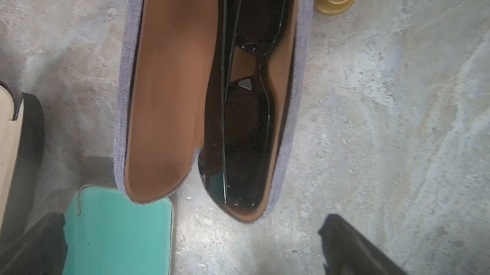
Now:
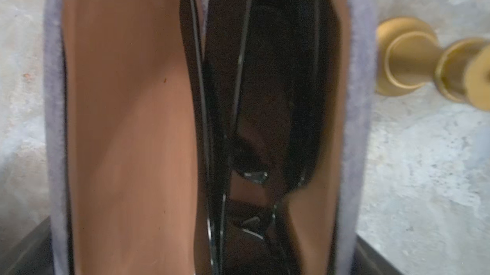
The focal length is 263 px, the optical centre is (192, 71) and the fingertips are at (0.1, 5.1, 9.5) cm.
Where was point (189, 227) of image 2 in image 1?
[198, 105]
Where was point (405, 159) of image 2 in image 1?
[341, 67]
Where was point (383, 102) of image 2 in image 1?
[326, 24]
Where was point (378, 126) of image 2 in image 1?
[323, 41]
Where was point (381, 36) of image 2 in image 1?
out of view
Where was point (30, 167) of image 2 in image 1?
[78, 58]
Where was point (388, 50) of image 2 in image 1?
out of view
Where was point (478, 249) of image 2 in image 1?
[394, 140]
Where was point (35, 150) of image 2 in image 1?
[84, 45]
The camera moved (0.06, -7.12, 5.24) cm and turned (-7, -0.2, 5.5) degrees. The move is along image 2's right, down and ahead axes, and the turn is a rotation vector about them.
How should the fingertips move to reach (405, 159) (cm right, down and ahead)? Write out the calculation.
In image 1: (341, 67)
Lens distortion: small
With the camera's turn undone = (341, 67) rotated by (7, 0.2, -5.5) degrees = (341, 20)
Shift in y = 20 - 159 = -139 px
Pixels from centre = 20 - 71 = -51 px
Depth = (focal length × move down - pixels from centre × move ahead) / shift = (263 × (-7.12) - (-51) × 5.24) / (-139) = (-1872.56 - (-267.24)) / (-139) = -1605.32 / (-139) = 11.5 cm
Right of the camera ≈ 9.4 cm
Down from the camera ≈ 3.6 cm
Offset = (right, down, depth) - fingertips = (9.4, 3.6, 11.5) - (0.1, 5.1, 9.5) = (9.3, -1.5, 2.0) cm
Would the fingertips close on that exact spot? no
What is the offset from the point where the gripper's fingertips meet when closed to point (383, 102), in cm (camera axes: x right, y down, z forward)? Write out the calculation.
In image 1: (326, 24)
Lens distortion: small
With the camera's turn undone = (326, 24) rotated by (7, 0.2, -5.5) degrees = (325, -23)
Shift in y = -23 - 102 = -125 px
Pixels from centre = -23 - 71 = -94 px
Depth = (focal length × move down - pixels from centre × move ahead) / shift = (263 × (-7.12) - (-94) × 5.24) / (-125) = (-1872.56 - (-492.56)) / (-125) = -1380 / (-125) = 11.0 cm
Right of the camera = (x - centre x) × depth / focal length = (383 - 192) × 11.0 / 263 = 8.0 cm
Down from the camera = (y - centre y) × depth / focal length = (102 - 71) × 11.0 / 263 = 1.3 cm
Offset = (right, down, depth) - fingertips = (8.0, 1.3, 11.0) - (0.1, 5.1, 9.5) = (7.9, -3.8, 1.5) cm
Would the fingertips close on that exact spot? no
